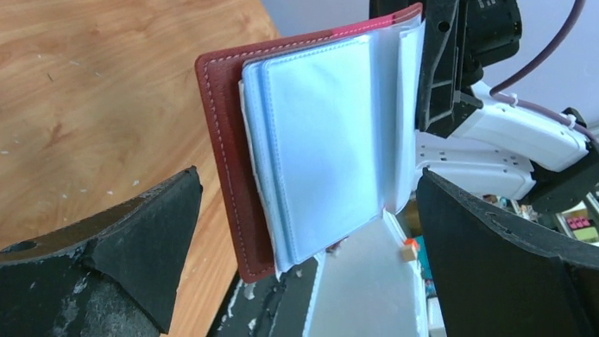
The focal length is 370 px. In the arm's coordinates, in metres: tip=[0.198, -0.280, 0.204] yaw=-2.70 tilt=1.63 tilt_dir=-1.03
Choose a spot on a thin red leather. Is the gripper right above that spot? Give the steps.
Thin red leather: pixel (217, 66)
Where the gripper would land: (292, 183)
Gap right in the image: about -0.053 m
Gap up in the image: about 0.015 m
Image right, in the arm's axes = (cos(yaw), sin(yaw)) = (cos(-2.70), sin(-2.70)) = (-0.904, -0.427)
Image up, in the arm's axes = (-sin(yaw), cos(yaw)) = (0.427, -0.904)
Move = gap right * image right + gap up * image up = -0.053 * (-0.904, -0.427) + 0.015 * (0.427, -0.904) = (0.054, 0.009) m
Goal = tip + move = (0.198, -0.280) + (0.054, 0.009) = (0.252, -0.271) m
Length of the move = sqrt(0.054^2 + 0.009^2) = 0.055 m
Lined up (within 0.02 m)? 0.055 >= 0.02, so no
